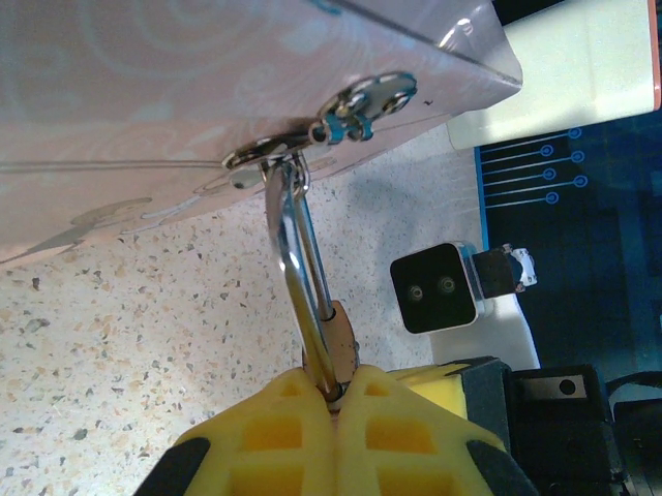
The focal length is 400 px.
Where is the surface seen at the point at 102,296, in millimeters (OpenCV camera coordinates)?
(-76, 16, 133)

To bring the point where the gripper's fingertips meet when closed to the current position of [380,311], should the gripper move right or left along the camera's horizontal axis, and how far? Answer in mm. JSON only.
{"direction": "right", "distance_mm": 35}

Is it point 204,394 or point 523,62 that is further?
point 523,62

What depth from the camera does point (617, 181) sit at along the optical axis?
55.6 centimetres

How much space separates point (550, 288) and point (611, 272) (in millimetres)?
80

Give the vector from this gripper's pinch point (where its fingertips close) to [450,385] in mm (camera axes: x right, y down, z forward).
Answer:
(37, 10, 35)

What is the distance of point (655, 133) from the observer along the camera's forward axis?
53.6 centimetres

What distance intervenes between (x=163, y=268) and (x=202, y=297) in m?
0.021

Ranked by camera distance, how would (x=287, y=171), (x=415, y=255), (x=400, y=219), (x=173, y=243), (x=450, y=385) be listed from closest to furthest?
1. (x=287, y=171)
2. (x=450, y=385)
3. (x=173, y=243)
4. (x=415, y=255)
5. (x=400, y=219)

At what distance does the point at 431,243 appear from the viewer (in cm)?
40.2

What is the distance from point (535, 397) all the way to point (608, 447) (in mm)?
30

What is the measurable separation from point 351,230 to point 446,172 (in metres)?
0.241

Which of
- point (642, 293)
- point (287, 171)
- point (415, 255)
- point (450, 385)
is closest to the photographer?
point (287, 171)

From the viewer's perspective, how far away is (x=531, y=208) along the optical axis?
2.023 ft

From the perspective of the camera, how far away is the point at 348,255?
0.872ft

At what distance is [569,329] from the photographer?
57.8cm

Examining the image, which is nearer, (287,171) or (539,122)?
(287,171)

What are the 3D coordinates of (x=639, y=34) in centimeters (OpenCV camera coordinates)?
(28.5, -19.7, 36.9)

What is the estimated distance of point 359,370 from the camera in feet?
0.287

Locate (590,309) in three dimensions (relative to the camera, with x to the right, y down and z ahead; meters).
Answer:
(0.367, 0.088, 0.565)

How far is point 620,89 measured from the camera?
39.0 centimetres

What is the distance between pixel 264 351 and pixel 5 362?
10.3 centimetres

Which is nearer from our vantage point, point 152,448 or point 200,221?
point 152,448

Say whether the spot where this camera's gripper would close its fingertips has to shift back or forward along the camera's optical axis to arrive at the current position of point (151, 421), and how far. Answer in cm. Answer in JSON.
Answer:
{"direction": "forward", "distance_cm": 4.9}

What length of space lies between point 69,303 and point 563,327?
0.629 metres

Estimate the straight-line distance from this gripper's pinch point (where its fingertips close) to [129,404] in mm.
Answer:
85

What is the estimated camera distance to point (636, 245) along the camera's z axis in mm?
540
